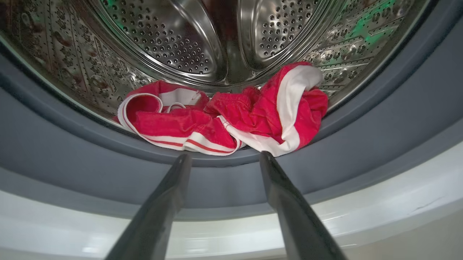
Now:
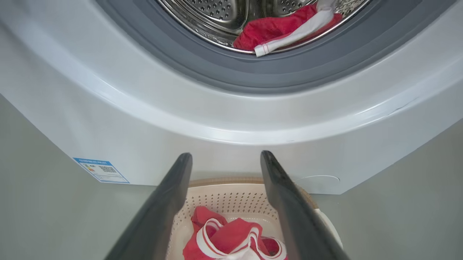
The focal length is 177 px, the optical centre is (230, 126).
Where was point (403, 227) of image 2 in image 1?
out of view
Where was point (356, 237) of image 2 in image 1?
out of view
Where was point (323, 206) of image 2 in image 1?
out of view
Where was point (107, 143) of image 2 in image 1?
out of view
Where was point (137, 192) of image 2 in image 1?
out of view
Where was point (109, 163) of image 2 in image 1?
out of view
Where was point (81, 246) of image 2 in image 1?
out of view
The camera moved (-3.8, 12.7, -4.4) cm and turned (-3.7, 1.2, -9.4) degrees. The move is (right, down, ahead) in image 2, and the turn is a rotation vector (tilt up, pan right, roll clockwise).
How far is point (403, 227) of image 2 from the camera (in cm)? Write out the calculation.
In image 1: out of view, so can't triangulate
Depth: about 39.5 cm
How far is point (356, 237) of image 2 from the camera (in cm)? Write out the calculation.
In image 1: out of view, so can't triangulate
Depth: about 37.7 cm
